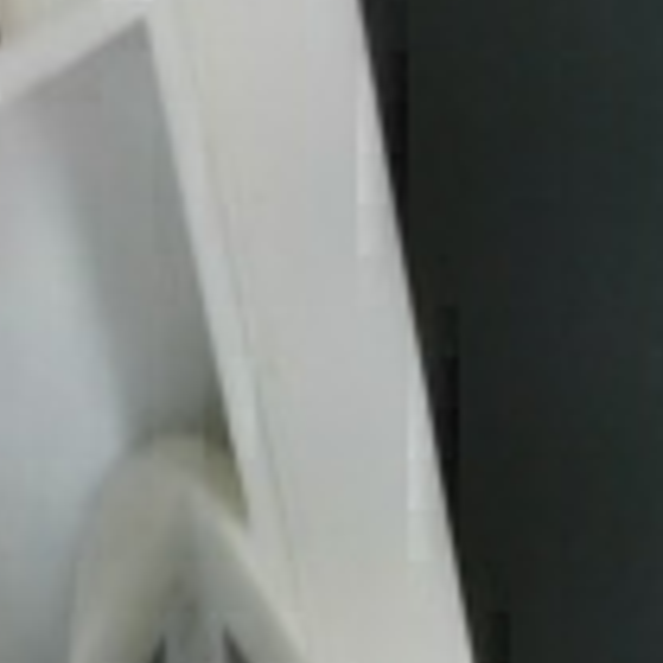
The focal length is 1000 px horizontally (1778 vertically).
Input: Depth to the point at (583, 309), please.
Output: Roughly 6.6in.
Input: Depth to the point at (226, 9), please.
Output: Roughly 4.9in.
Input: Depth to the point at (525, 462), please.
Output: Roughly 6.6in.
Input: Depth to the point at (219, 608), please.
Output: Roughly 4.3in.
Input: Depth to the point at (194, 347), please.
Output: Roughly 6.0in.
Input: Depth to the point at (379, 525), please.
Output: Roughly 5.3in.
